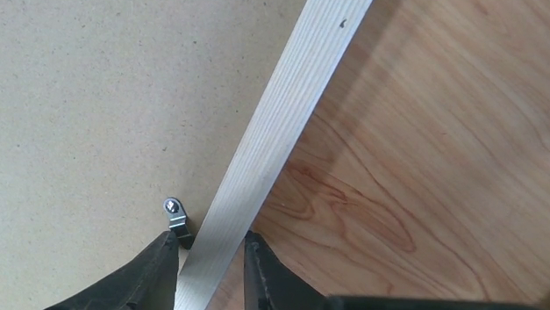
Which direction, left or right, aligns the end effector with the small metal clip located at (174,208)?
Left.
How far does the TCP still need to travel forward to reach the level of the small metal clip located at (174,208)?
1.0cm.
